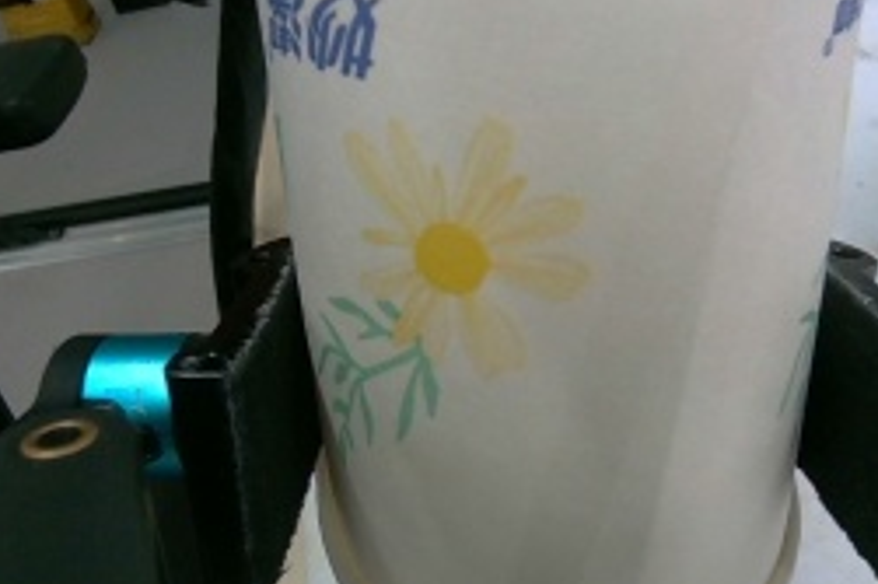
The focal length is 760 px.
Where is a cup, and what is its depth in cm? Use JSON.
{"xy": [568, 173], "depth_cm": 6.5}
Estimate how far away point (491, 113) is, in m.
0.064
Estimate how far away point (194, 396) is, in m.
0.076
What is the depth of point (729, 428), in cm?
7.9
